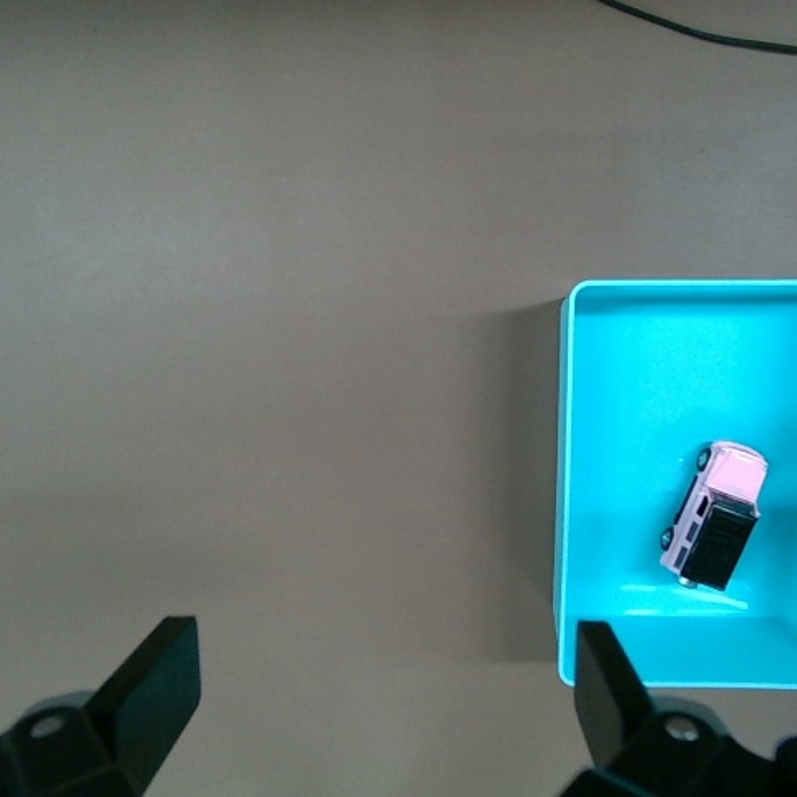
How big is the sideways gap from the hand to the pink jeep toy, and which way in centimeters? No need to be exact. Number only. Positive means right.
24
Report the depth value at the pink jeep toy. [centimeters] No need to be exact. Number only.
53
